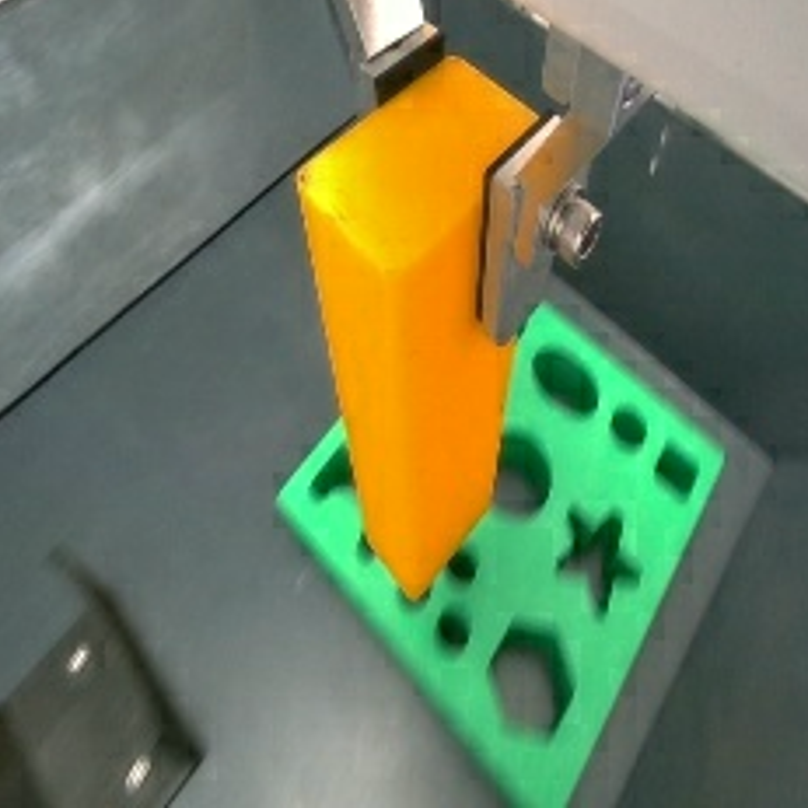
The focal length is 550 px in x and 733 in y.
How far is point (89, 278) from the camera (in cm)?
48.8
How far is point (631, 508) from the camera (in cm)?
37.7
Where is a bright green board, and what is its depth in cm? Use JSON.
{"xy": [589, 466], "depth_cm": 39.0}
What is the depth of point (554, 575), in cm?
35.8
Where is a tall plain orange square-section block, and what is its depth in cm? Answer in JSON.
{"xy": [393, 208], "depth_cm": 12.4}
